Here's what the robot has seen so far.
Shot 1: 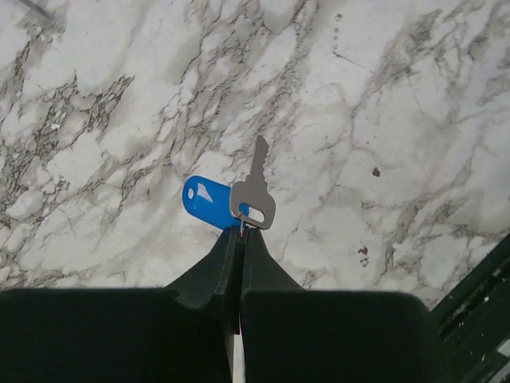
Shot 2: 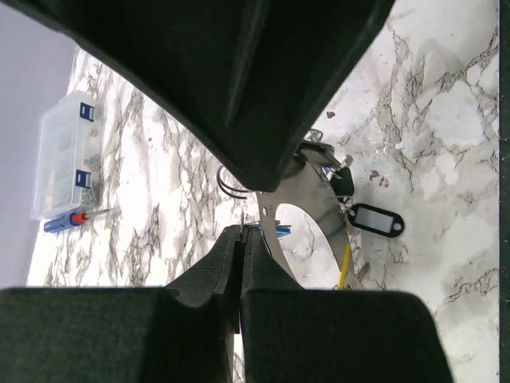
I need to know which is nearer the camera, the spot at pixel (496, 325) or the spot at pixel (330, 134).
The spot at pixel (496, 325) is the nearer one.
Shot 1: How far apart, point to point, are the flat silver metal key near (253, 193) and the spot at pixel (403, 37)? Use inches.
I get 10.3 inches.
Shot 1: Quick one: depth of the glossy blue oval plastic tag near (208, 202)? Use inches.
About 6.5 inches from the camera.
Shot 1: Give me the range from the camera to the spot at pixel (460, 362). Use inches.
12.5 inches or so.
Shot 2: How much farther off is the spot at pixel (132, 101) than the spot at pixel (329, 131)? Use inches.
The gap is 7.5 inches.
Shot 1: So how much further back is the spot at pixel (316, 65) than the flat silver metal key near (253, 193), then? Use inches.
Close to 6.1 inches.
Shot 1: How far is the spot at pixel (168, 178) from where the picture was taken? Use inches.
About 12.1 inches.
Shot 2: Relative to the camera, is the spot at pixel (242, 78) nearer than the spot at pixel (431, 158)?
Yep.
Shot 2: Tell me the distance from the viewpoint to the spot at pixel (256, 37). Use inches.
It's roughly 2.7 inches from the lens.
